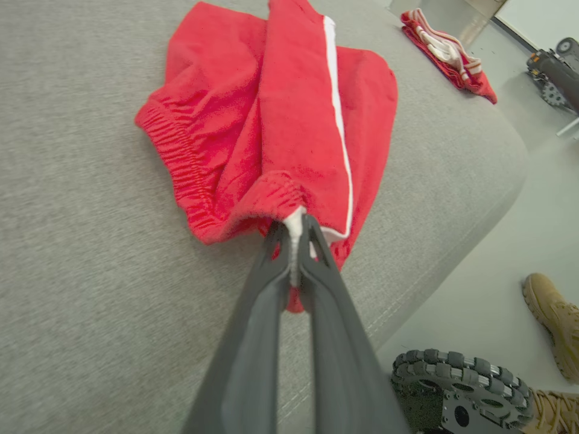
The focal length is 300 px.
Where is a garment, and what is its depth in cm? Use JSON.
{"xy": [292, 120], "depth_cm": 17.5}
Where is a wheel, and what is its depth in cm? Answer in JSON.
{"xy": [459, 392], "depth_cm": 41.7}
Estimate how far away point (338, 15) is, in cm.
43.4
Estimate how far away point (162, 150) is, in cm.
16.7
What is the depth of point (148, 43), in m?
0.23
